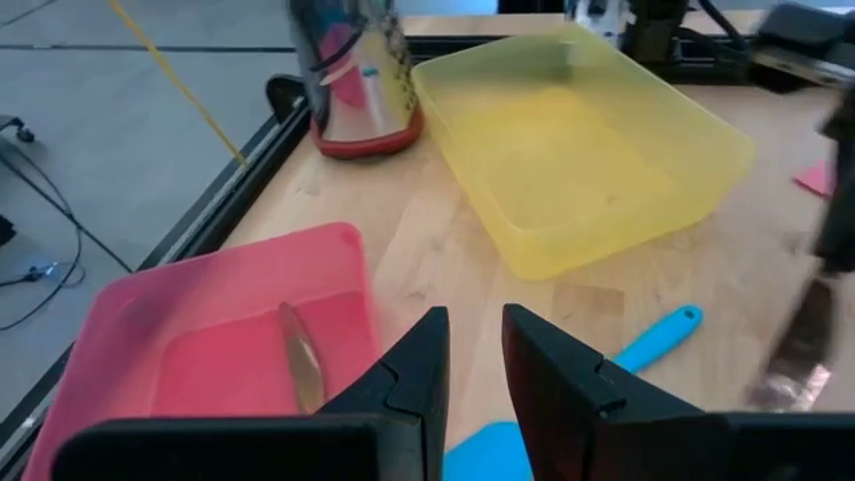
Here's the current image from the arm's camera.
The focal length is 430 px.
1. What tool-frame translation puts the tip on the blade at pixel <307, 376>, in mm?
left: 96, then down: 132, then forward: 154
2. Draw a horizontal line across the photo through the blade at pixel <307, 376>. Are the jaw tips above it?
yes
